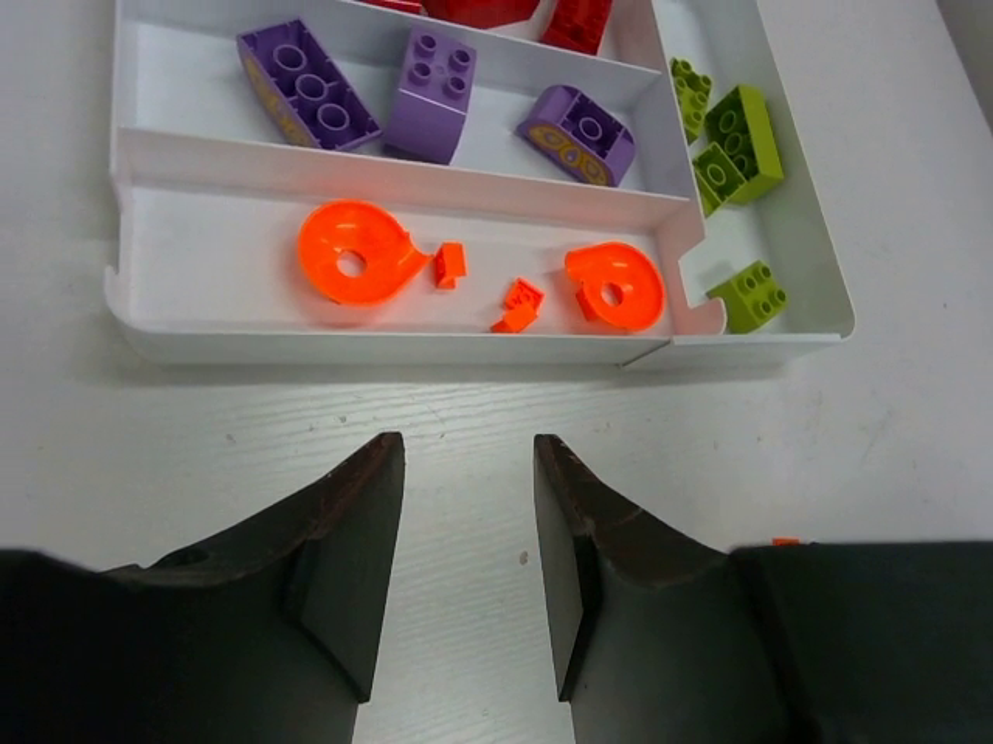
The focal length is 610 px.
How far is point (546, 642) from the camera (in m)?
0.259
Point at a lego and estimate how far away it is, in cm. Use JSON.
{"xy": [304, 93], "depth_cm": 26.4}
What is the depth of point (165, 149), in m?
0.226
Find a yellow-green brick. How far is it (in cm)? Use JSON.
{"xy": [739, 124], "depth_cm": 37.0}
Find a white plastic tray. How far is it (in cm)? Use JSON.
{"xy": [205, 285], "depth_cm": 24.0}
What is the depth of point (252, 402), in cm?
23.7
